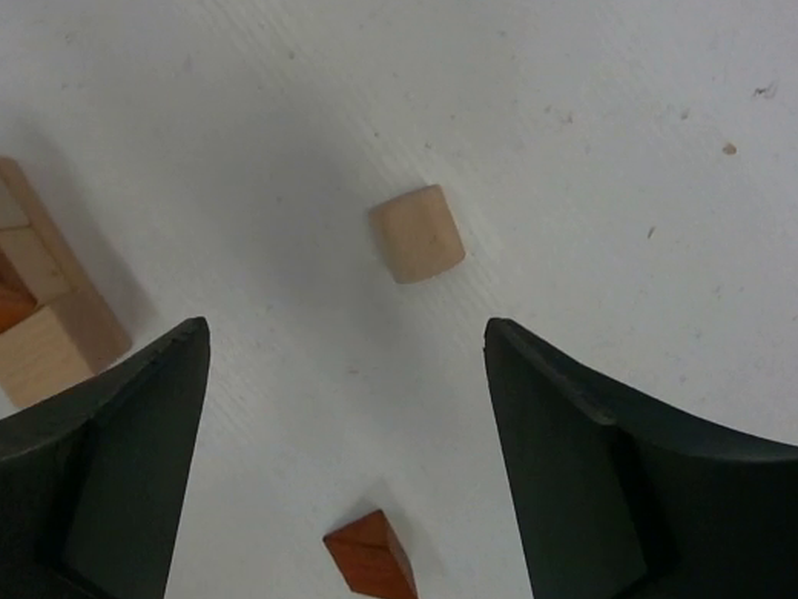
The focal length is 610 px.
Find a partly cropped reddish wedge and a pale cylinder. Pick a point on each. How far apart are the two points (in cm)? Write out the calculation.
Partly cropped reddish wedge: pixel (372, 558), depth: about 24.5 cm
Pale cylinder: pixel (416, 234), depth: about 23.4 cm
Gap in the image plane: about 13.3 cm
Depth gap = 24.5 - 23.4 = 1.1 cm
Distance = sqrt(gap in the image plane^2 + depth gap^2) = sqrt(13.3^2 + 1.1^2) = 13.3 cm
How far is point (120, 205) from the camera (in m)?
0.24
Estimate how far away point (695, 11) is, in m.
0.23
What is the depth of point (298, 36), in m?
0.23
